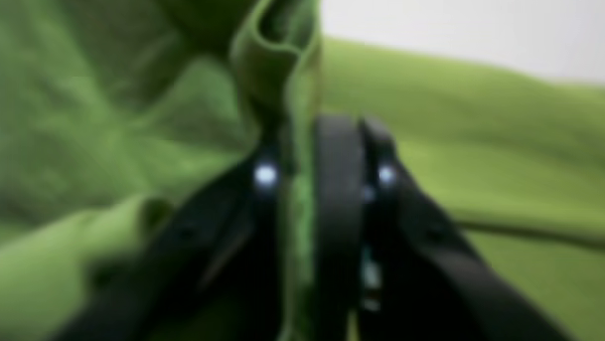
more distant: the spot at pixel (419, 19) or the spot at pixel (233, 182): spot at pixel (419, 19)
